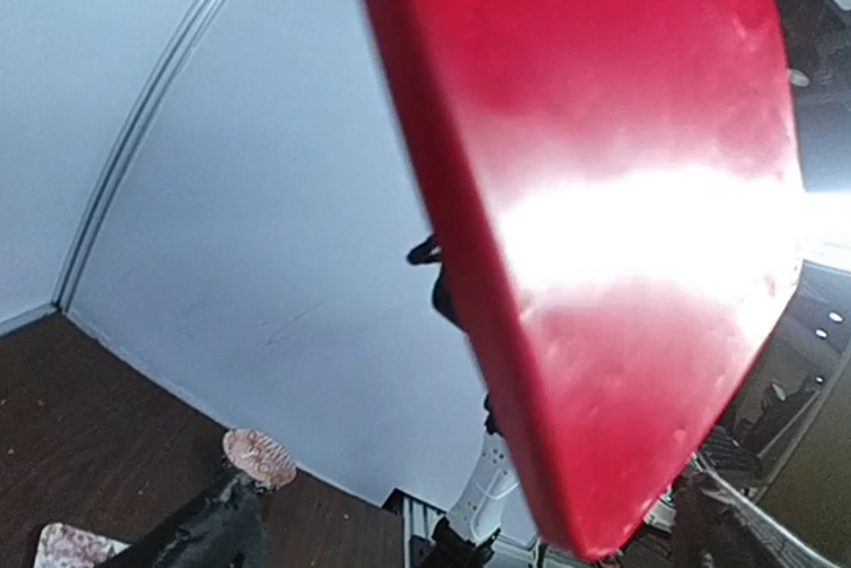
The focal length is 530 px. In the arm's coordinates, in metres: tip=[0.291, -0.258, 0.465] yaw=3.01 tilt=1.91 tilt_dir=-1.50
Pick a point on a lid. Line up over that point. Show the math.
Lid: at (609, 153)
Where the gripper would land: (470, 508)
Offset right in the picture ≈ -0.010 m (measured parallel to the ground, though from here the point appears right of the landing spot)
Offset up in the picture ≈ 0.015 m
Picture right, in the arm's axes = (cos(yaw), sin(yaw)) = (cos(3.01), sin(3.01)) = (-0.991, 0.131)
Picture up, in the arm's axes = (-sin(yaw), cos(yaw)) = (-0.131, -0.991)
Move = offset right * picture right + offset up * picture up = -0.010 * (-0.991, 0.131) + 0.015 * (-0.131, -0.991) = (0.008, -0.016) m
New position = tip + move = (0.291, -0.258) + (0.008, -0.016) = (0.299, -0.274) m
Distance to move = sqrt(0.008^2 + (-0.016)^2) = 0.018 m
Lined up before moving (within 0.02 m)? 0.018 < 0.02, so yes
